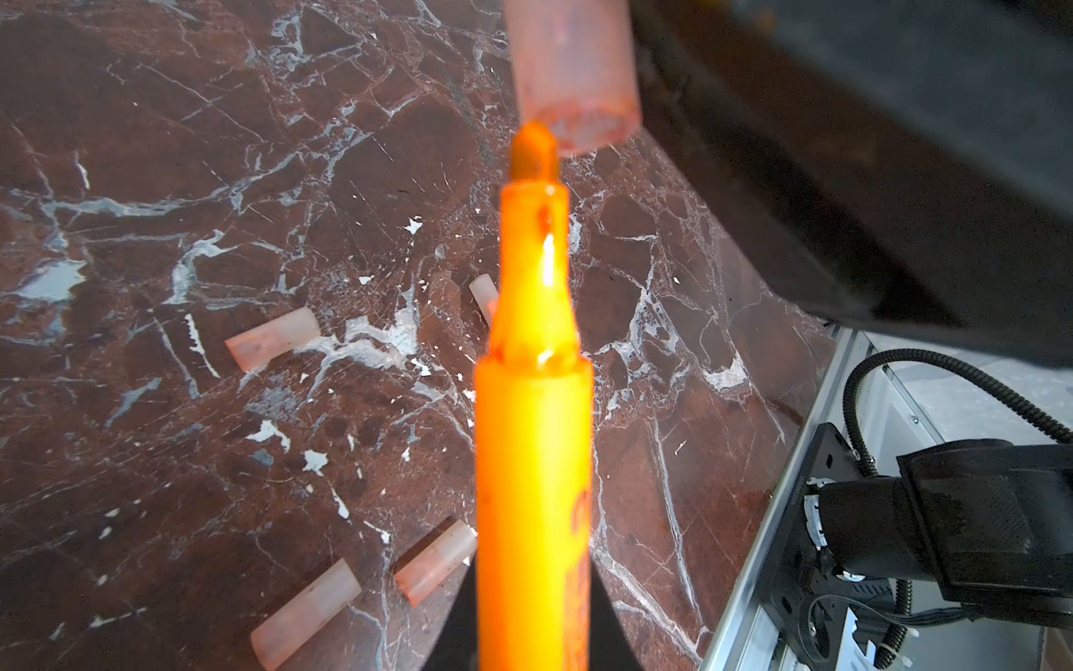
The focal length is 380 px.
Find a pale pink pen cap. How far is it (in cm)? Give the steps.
Location: (281, 634)
Edges: (291, 599), (318, 629)
Size in pixels = √((318 − 291)² + (629 − 599)²) = 40 px
Actual size ≈ 1.5 cm
Distance from the camera = focal length × actual size / size in pixels = 380 × 1.5 / 40 = 14.2 cm
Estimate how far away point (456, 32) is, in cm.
34.5
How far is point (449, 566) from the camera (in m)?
0.174
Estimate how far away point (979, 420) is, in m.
0.477
